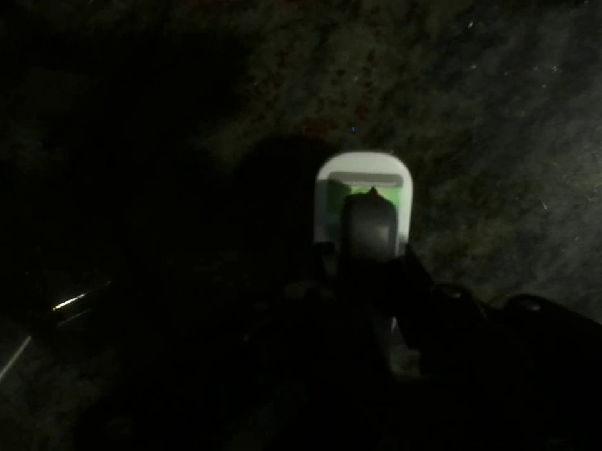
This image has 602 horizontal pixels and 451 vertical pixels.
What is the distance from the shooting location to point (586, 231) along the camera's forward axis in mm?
242

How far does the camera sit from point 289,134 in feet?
0.84

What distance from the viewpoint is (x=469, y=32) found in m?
0.23

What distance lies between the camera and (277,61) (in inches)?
9.86

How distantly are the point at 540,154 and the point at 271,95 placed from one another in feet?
0.47

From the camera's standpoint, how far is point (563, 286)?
249 millimetres

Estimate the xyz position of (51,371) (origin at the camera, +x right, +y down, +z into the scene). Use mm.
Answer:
(-177, 104, 317)

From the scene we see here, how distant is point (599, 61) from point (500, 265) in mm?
108

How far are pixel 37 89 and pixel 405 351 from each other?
0.27m

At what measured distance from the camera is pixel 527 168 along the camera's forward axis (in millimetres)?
241

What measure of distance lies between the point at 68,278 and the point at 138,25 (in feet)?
0.55

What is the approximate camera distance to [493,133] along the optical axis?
24.0cm

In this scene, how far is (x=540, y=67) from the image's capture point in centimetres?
23.1

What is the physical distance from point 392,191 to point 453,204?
0.313 ft

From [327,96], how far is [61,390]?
0.894ft

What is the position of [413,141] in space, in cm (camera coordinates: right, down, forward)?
(5.9, -4.5, 24.7)

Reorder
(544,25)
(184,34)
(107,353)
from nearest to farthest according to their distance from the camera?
1. (544,25)
2. (184,34)
3. (107,353)

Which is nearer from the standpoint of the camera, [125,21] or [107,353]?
[125,21]

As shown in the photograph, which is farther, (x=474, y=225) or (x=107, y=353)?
(x=107, y=353)

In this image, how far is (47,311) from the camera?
1.010 feet

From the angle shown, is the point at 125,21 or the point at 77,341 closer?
the point at 125,21

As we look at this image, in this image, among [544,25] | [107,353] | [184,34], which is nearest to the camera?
[544,25]

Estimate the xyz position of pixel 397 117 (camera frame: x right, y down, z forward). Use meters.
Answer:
(0.050, -0.057, 0.246)
